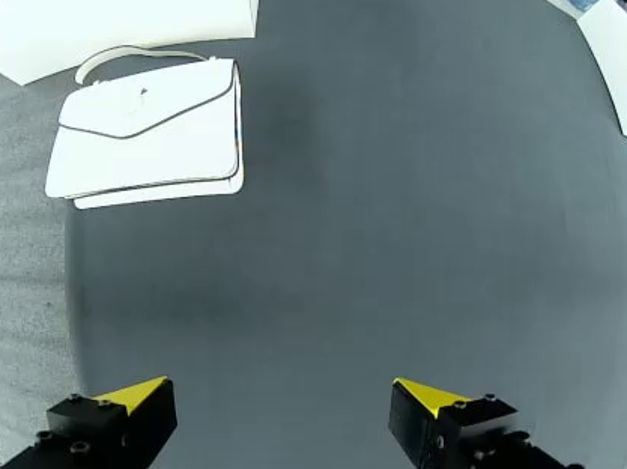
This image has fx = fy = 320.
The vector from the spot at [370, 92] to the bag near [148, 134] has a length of 0.245 m.
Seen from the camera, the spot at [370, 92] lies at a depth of 0.344 m.
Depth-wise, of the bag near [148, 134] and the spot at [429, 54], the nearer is the bag near [148, 134].
